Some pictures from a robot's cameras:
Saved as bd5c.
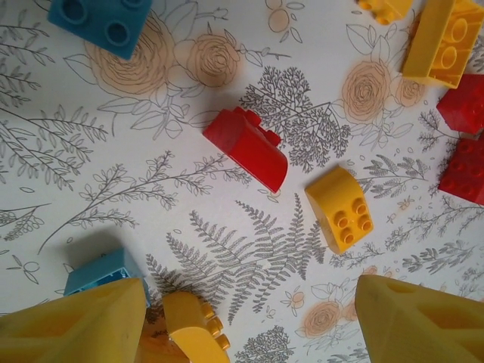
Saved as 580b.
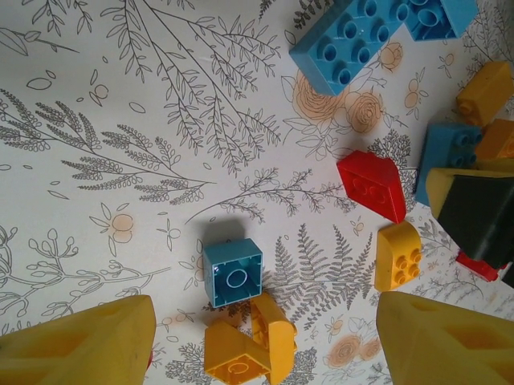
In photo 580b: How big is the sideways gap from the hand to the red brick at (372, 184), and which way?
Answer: right: 2.7 in
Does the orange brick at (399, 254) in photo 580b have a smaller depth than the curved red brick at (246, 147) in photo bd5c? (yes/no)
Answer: no
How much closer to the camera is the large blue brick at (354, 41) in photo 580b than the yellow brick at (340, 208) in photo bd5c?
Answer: 1.3 in
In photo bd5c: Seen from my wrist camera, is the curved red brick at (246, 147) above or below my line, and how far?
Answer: up: 1.1 in
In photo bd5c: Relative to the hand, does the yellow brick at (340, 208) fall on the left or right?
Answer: right
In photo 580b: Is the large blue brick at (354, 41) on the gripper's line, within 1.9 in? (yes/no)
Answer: no
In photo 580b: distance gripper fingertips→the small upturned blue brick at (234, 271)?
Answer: around 3.7 in
